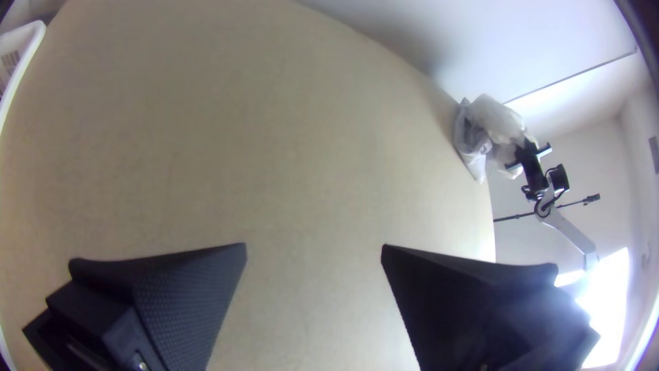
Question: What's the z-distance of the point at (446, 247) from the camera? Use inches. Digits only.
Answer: 17.2

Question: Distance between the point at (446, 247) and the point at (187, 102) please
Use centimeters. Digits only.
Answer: 52.2

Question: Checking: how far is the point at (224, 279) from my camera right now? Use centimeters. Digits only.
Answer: 8.4

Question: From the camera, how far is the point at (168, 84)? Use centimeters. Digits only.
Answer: 21.2

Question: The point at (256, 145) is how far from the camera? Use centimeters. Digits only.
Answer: 25.7

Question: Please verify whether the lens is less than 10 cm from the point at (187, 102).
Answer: No.

